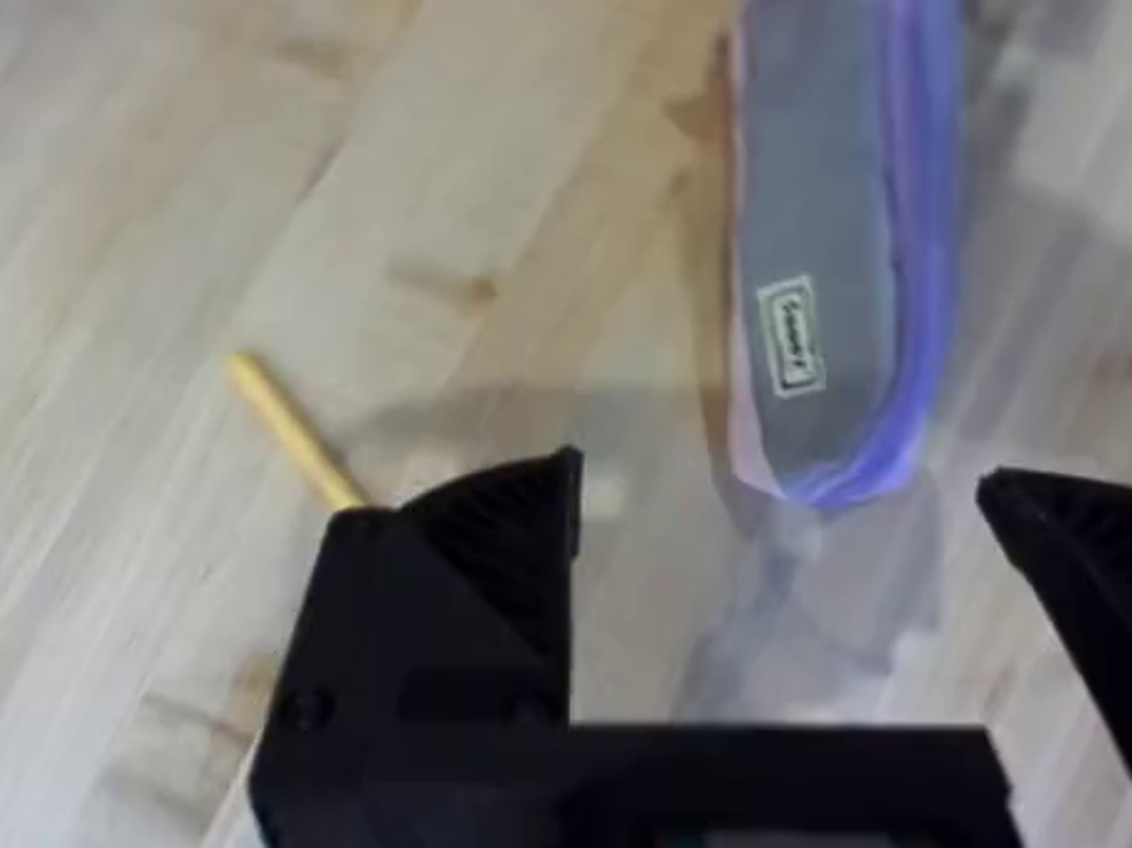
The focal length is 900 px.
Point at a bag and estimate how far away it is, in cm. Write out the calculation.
Location: (849, 33)
Edges: (734, 233), (956, 234)
Apparent size = sqrt((956 - 734)^2 + (234 - 233)^2) = 222 px
True size: about 7.4 cm
Depth = focal length * true size / apparent size = 900 * 7.4 / 222 = 30.0 cm
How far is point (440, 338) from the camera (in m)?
0.357
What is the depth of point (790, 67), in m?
0.319
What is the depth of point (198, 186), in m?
0.361
